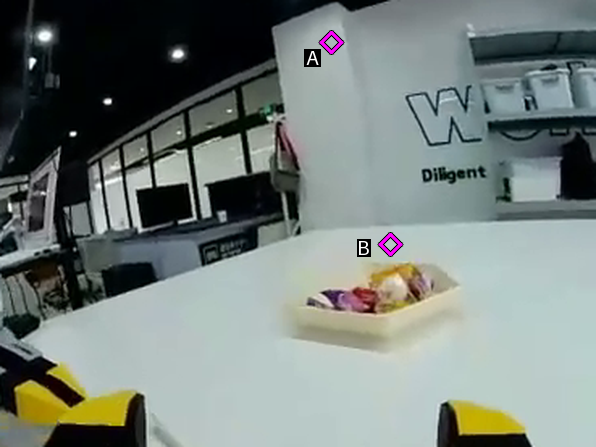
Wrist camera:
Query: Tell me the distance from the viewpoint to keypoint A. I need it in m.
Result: 2.60 metres
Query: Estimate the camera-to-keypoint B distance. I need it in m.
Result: 0.84 metres
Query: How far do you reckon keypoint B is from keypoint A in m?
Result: 2.38 metres
